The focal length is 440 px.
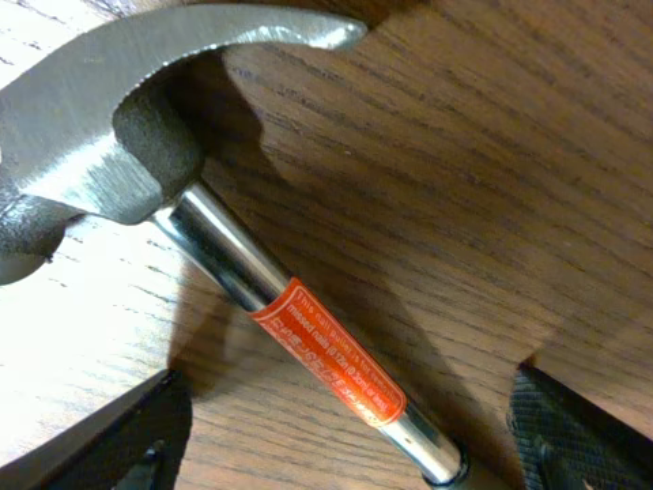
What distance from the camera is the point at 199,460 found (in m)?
0.11

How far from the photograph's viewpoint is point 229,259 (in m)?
0.07

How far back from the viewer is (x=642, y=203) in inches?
2.79

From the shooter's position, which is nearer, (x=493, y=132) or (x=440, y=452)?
(x=493, y=132)

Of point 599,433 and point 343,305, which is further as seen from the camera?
point 343,305

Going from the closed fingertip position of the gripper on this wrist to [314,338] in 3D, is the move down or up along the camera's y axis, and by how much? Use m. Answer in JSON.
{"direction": "up", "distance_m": 0.019}

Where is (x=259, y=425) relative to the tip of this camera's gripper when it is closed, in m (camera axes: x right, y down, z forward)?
(-0.019, 0.008, 0.010)

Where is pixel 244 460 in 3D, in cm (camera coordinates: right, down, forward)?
(-2.1, 5.5, 11.3)

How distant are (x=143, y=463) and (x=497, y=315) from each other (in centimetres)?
7.2

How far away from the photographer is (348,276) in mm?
82

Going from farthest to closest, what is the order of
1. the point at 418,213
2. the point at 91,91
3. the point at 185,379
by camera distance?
1. the point at 185,379
2. the point at 418,213
3. the point at 91,91

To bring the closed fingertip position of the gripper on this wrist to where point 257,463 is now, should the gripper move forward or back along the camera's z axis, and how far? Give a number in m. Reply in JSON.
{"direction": "forward", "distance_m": 0.018}

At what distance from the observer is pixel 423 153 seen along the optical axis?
2.70 inches

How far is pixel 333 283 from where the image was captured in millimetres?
82

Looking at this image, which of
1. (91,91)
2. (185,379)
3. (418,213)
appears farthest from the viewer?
(185,379)

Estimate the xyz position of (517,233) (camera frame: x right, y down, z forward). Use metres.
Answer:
(0.033, -0.002, 0.075)

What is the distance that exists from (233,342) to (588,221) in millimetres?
70

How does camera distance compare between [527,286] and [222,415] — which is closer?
[527,286]

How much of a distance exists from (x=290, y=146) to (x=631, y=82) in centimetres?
5.1

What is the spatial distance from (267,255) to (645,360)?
8.1 cm

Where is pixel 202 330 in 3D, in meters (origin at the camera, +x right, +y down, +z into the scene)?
(-0.025, 0.017, 0.090)

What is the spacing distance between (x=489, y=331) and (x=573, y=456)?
0.99 inches

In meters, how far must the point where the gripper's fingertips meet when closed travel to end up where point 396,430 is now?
0.01

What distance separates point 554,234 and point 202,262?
0.06 metres

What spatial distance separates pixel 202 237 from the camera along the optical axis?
0.07 m

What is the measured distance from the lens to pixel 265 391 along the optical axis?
0.323ft

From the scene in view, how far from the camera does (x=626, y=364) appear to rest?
9.0 cm
